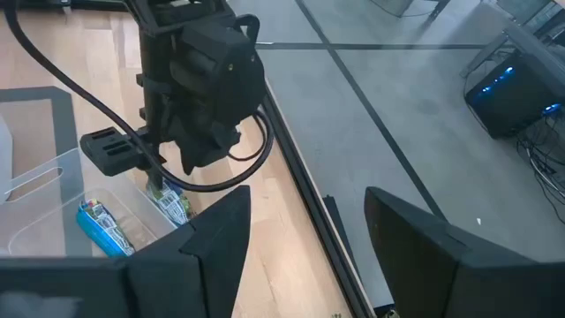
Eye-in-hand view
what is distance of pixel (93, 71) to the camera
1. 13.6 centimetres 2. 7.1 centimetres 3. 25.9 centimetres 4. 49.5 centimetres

4

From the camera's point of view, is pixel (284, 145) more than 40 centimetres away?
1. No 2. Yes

2

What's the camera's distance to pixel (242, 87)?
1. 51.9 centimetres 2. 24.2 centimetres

2

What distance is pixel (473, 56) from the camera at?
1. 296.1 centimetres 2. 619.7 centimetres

1

